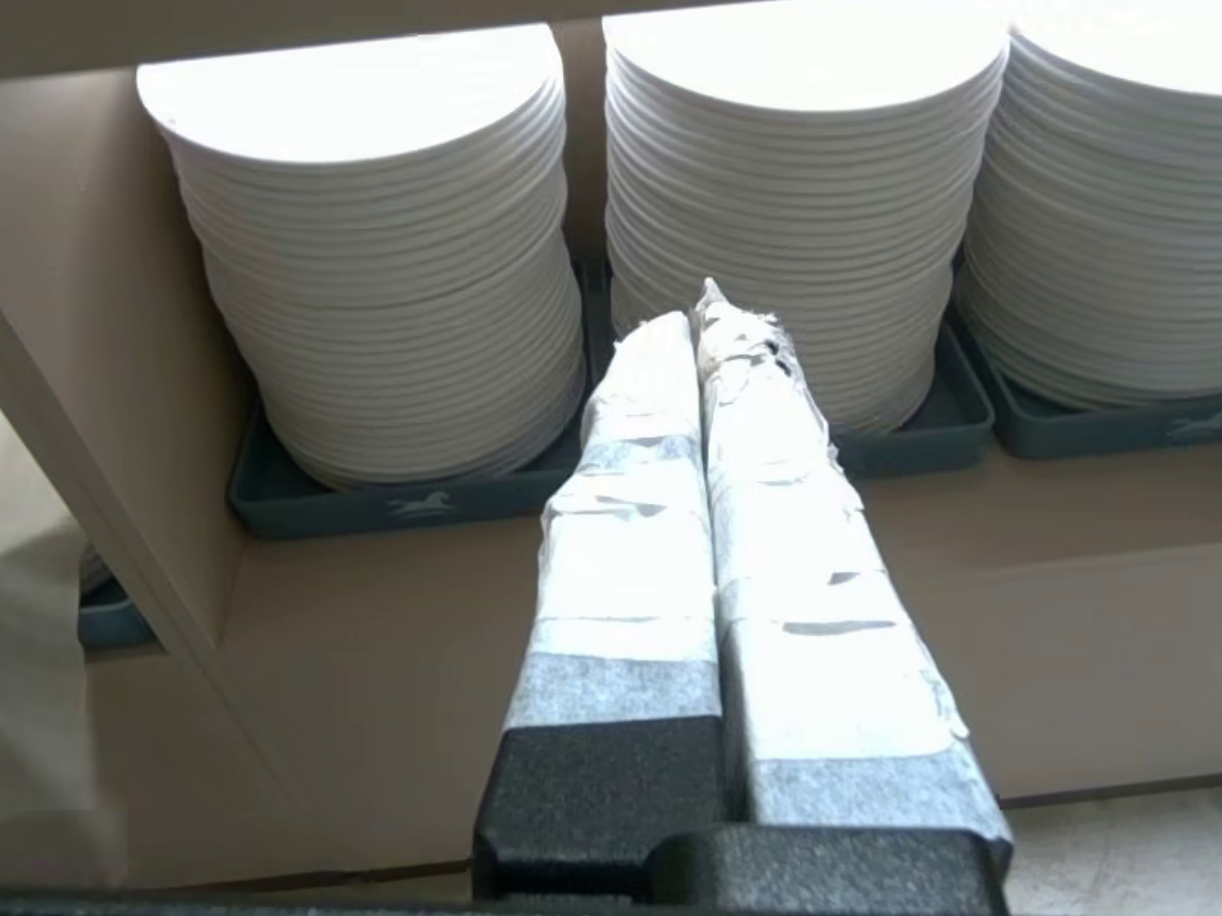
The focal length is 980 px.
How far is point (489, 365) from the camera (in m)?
0.615
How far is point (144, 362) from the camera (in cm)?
55.5
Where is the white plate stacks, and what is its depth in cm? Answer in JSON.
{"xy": [809, 188], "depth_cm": 52.6}
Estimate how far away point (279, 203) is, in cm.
51.4
